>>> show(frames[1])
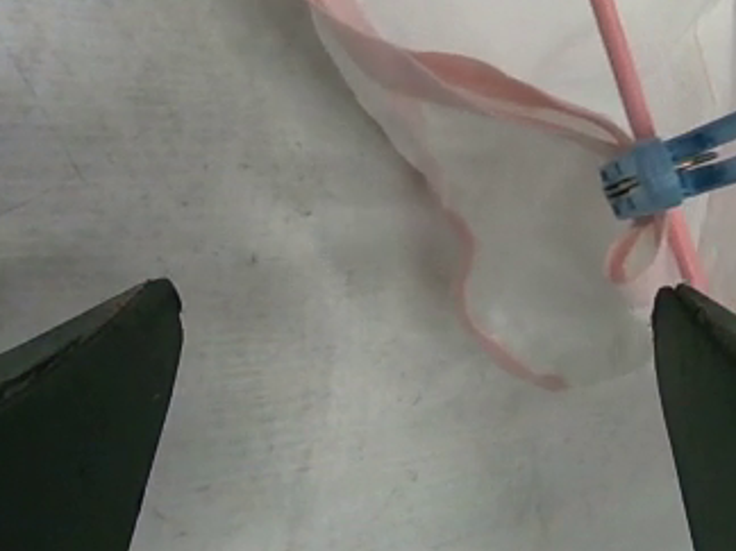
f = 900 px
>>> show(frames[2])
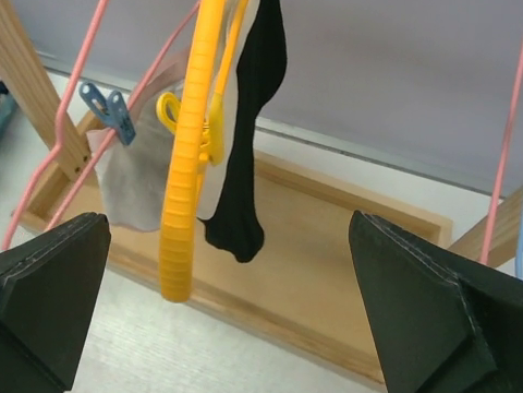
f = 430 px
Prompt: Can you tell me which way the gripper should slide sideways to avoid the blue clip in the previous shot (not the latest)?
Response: left

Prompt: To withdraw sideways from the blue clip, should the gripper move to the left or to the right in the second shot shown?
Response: right

